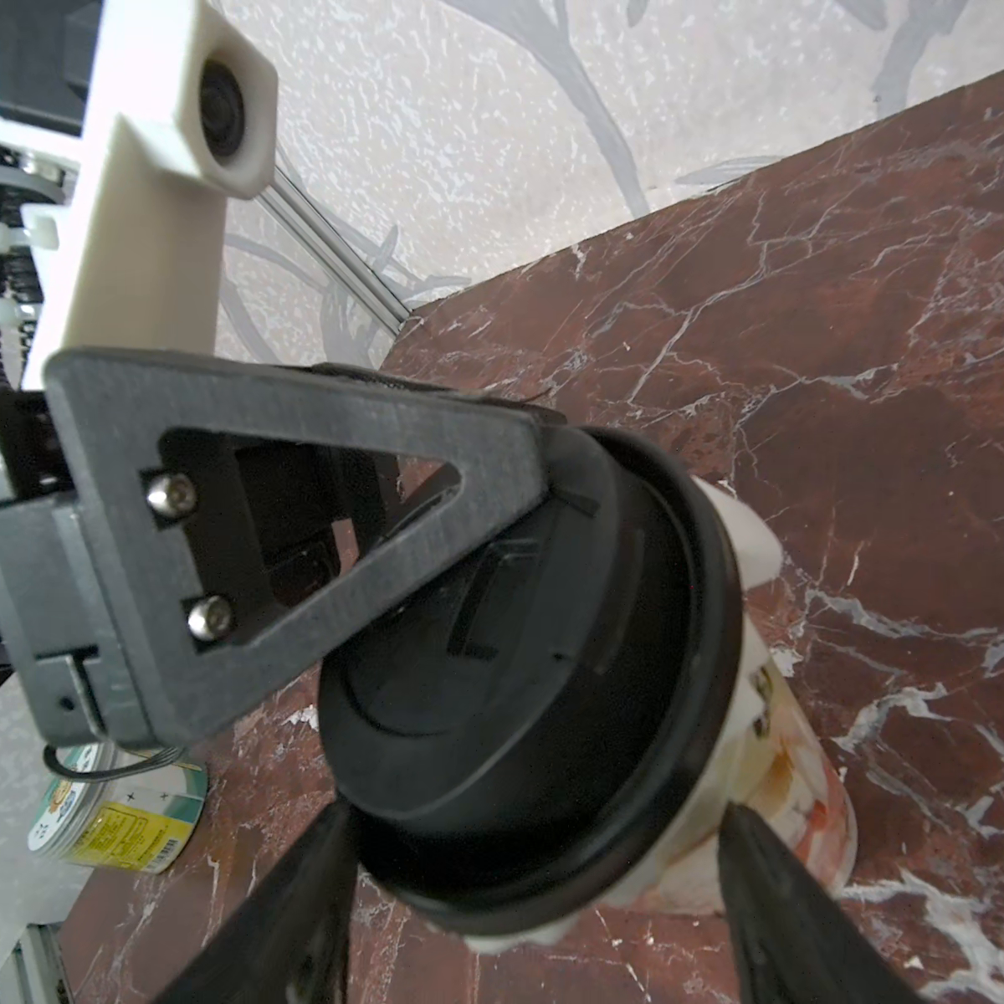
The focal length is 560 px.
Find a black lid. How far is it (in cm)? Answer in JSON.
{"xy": [522, 709], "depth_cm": 8.2}
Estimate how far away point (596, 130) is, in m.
0.497
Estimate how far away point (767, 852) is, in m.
0.080
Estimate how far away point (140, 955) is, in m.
0.407
